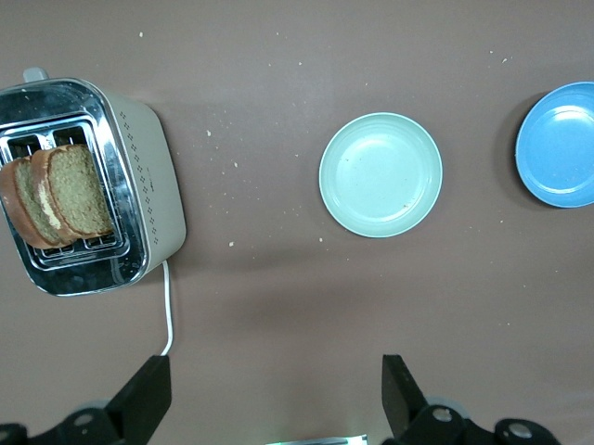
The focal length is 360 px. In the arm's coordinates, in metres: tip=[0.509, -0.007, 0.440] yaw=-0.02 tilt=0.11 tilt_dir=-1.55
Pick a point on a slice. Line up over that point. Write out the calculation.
Slice: at (67, 187)
Where the gripper would land: (292, 210)
Gap right in the image: about -0.239 m
Gap up in the image: about 0.062 m
Image right, in the arm's axes = (cos(yaw), sin(yaw)) = (cos(-0.02), sin(-0.02)) = (1.000, -0.020)
Image up, in the arm's axes = (-sin(yaw), cos(yaw)) = (0.020, 1.000)
Move = gap right * image right + gap up * image up = -0.239 * (1.000, -0.020) + 0.062 * (0.020, 1.000) = (-0.238, 0.067) m
Target = tip + move = (0.509, -0.007) + (-0.238, 0.067) = (0.271, 0.060) m
Distance to move = sqrt((-0.238)^2 + 0.067^2) = 0.247 m
Lined up before moving (within 0.02 m)? 0.247 >= 0.02, so no
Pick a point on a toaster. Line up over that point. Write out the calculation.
Toaster: at (46, 113)
Where the gripper would land: (292, 210)
Gap right in the image: about -0.265 m
Gap up in the image: about 0.142 m
Image right, in the arm's axes = (cos(yaw), sin(yaw)) = (cos(-0.02), sin(-0.02)) = (1.000, -0.020)
Image up, in the arm's axes = (-sin(yaw), cos(yaw)) = (0.020, 1.000)
Move = gap right * image right + gap up * image up = -0.265 * (1.000, -0.020) + 0.142 * (0.020, 1.000) = (-0.262, 0.147) m
Target = tip + move = (0.509, -0.007) + (-0.262, 0.147) = (0.247, 0.140) m
Distance to move = sqrt((-0.262)^2 + 0.147^2) = 0.300 m
Lined up before moving (within 0.02 m)? 0.300 >= 0.02, so no
